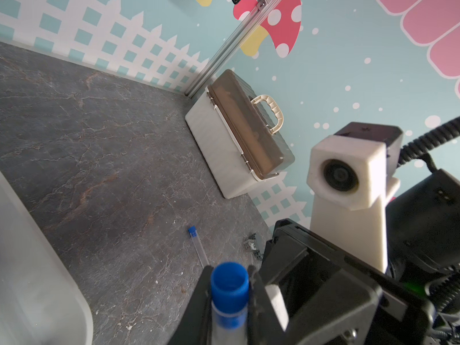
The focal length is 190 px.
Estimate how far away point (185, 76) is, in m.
0.742
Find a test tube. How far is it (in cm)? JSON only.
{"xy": [197, 242], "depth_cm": 41.0}
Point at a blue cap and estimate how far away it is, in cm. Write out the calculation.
Pixel: (229, 274)
Edge pixels: (211, 288), (248, 288)
Size in the image = 248 - 211 = 37 px
Actual size ≈ 1.4 cm
Distance = focal length · actual size / size in the image = 190 · 1.4 / 37 = 7.2 cm
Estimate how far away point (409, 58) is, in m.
0.513
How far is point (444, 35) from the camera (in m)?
0.478
